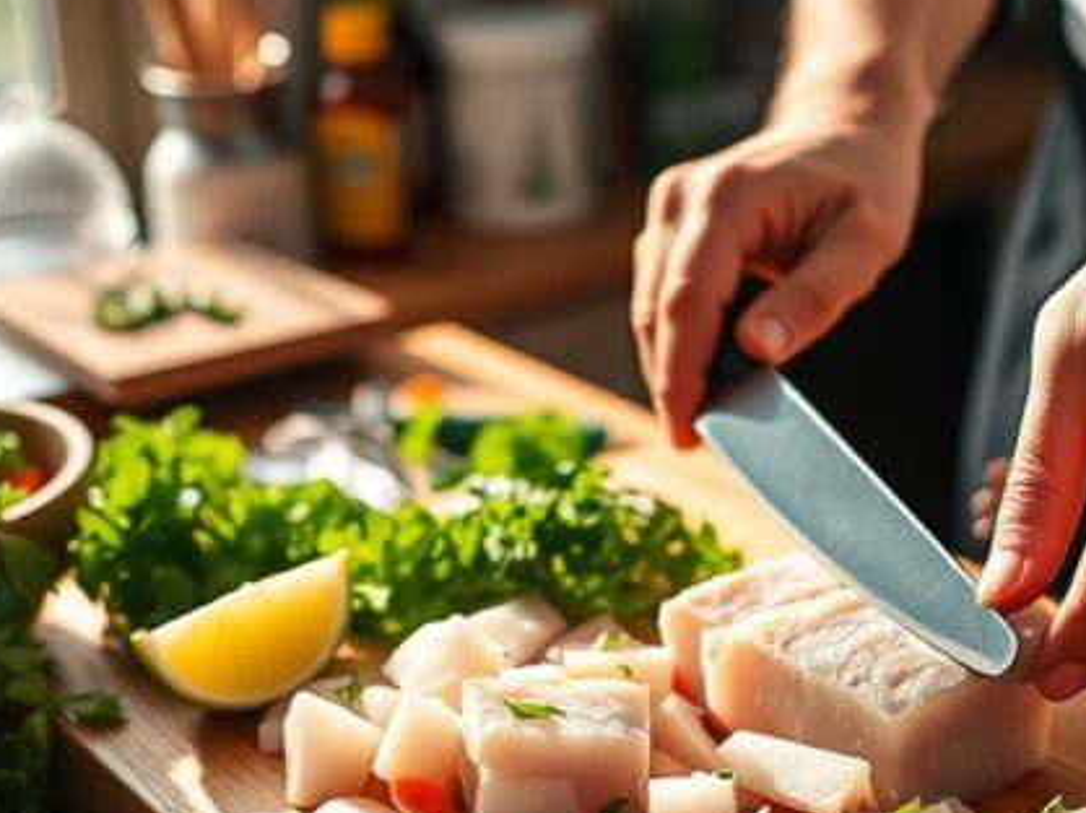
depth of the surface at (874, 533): 0.81 m
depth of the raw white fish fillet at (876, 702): 0.77 m
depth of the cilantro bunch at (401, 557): 0.88 m
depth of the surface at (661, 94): 1.52 m
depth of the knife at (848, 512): 0.83 m
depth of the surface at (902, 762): 0.77 m
